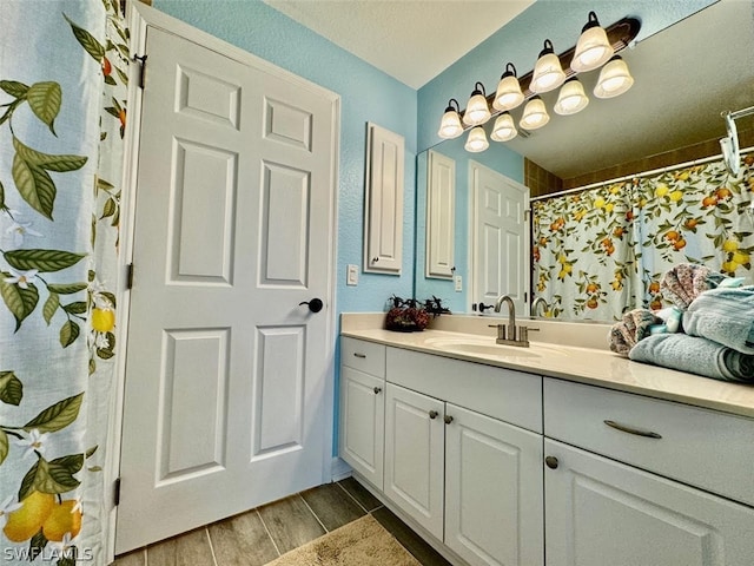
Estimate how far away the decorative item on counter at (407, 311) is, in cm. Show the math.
Opposite edges: (384, 317), (430, 317)
Real size ≈ 26.9 cm
Size in the image = 430 - 384 = 46 px
Focal length ≈ 300 px
Depth = focal length * real size / size in the image = 300 * 26.9 / 46 = 175.4 cm
